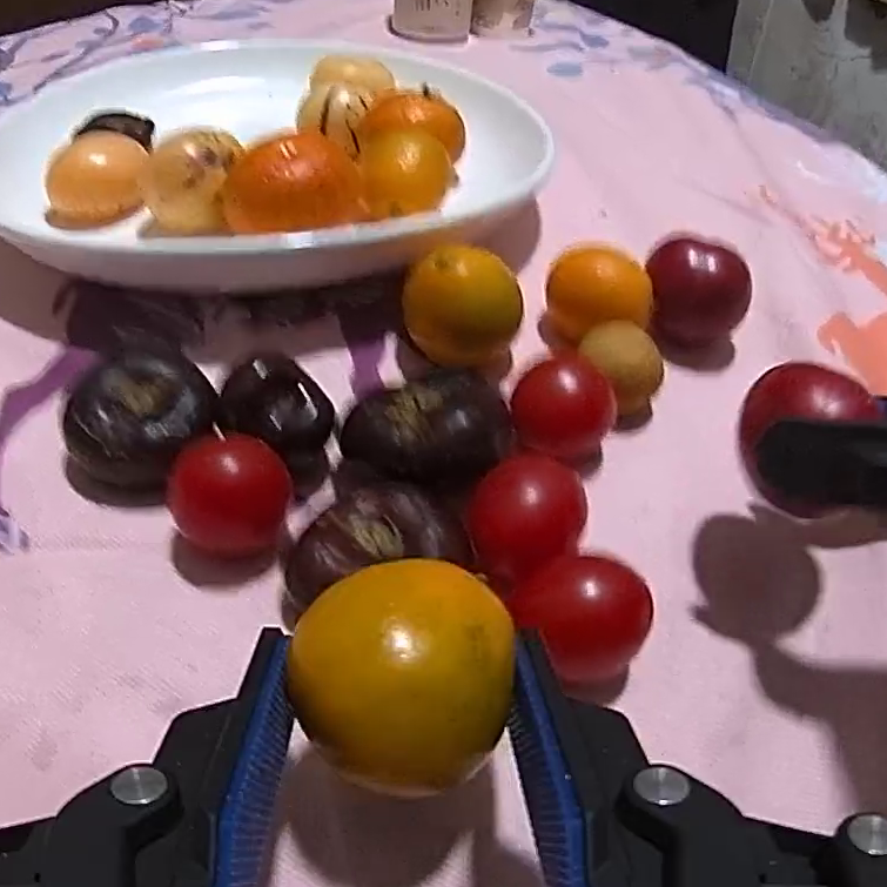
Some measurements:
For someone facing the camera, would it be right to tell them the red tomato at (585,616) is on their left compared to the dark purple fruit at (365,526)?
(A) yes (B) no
A
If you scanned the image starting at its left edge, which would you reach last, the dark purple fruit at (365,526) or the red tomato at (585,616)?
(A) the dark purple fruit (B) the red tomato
B
